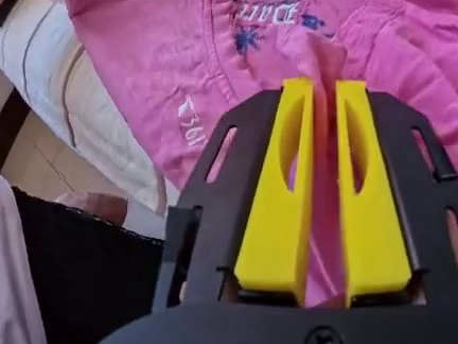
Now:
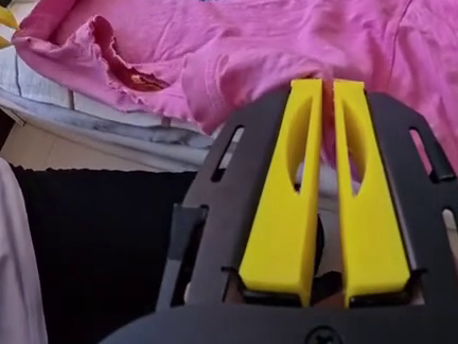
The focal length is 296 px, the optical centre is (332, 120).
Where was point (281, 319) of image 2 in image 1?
on the gripper
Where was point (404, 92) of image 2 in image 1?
hidden
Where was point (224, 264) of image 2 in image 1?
on the gripper
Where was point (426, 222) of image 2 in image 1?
on the gripper
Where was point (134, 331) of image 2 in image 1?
on the gripper
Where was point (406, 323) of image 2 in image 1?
on the gripper
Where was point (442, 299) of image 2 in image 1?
on the gripper
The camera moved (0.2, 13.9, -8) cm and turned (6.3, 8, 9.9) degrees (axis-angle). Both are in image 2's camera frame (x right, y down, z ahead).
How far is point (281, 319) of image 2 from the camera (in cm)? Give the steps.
In image 1: it moves with the camera, so can't triangulate
Estimated depth ≈ 4.8 cm
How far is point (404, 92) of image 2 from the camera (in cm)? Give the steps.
In image 1: hidden, so can't triangulate
Estimated depth ≈ 22.9 cm
